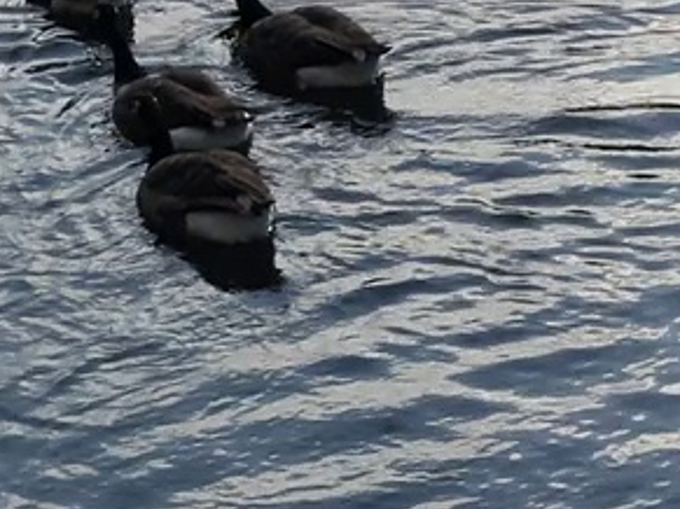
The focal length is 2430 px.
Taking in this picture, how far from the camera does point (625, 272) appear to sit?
13264 mm

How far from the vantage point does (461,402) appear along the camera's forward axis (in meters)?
12.2

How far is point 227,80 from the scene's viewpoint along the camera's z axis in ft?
55.9

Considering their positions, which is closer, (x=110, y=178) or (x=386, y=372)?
(x=386, y=372)

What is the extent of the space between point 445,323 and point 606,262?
105 centimetres

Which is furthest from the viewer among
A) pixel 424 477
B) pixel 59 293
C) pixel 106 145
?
pixel 106 145

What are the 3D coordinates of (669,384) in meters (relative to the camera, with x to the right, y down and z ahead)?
(1.63, 0.64, 12.11)

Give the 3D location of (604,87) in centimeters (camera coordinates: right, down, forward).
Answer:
(169, -107, 1567)

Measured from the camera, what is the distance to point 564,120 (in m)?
15.2

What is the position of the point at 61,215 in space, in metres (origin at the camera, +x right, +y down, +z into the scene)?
(-1.70, -0.24, 14.85)

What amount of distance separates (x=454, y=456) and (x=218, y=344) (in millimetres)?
1914

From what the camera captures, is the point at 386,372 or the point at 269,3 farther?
the point at 269,3

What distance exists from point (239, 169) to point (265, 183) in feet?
0.58

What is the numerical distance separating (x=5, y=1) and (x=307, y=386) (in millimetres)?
7309

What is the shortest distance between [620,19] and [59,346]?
5419 mm

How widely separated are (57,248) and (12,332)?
44.1 inches

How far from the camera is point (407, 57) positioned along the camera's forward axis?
16.6m

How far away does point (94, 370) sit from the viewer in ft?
42.0

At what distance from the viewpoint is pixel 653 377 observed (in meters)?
12.2

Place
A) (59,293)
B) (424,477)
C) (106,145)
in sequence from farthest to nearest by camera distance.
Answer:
(106,145) → (59,293) → (424,477)

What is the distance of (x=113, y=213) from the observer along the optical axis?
1514cm

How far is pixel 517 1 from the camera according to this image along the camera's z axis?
17145 millimetres

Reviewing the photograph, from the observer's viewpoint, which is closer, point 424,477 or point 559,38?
point 424,477
